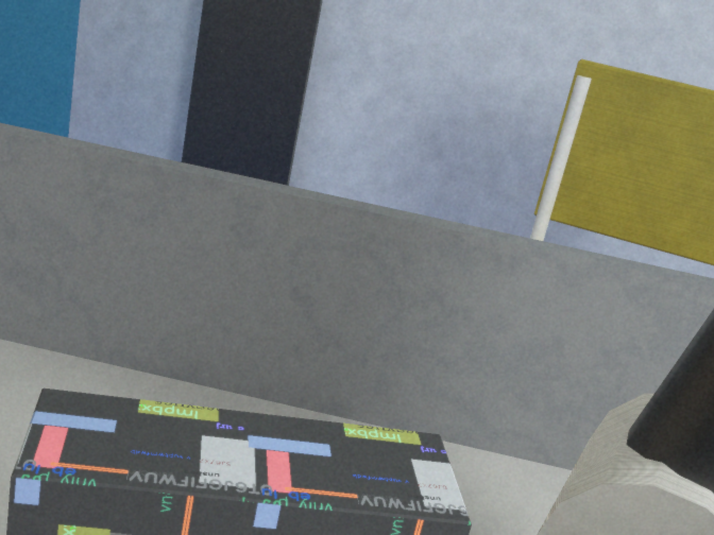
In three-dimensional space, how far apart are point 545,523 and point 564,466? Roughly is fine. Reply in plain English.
The direct distance between point 545,523 and point 564,466 works out to 318 millimeters.
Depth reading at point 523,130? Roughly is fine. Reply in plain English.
The depth at point 523,130 is 2895 millimeters.
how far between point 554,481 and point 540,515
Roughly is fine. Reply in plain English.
Point 554,481 and point 540,515 sit about 52 millimeters from each other.
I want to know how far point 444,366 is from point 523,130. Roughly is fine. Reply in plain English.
The actual distance between point 444,366 and point 523,130 is close to 2235 millimeters.
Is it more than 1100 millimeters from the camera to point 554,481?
No
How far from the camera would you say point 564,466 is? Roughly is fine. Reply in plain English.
Point 564,466 sits 779 millimeters from the camera.
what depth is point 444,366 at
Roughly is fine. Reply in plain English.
The picture puts point 444,366 at a depth of 756 millimeters.
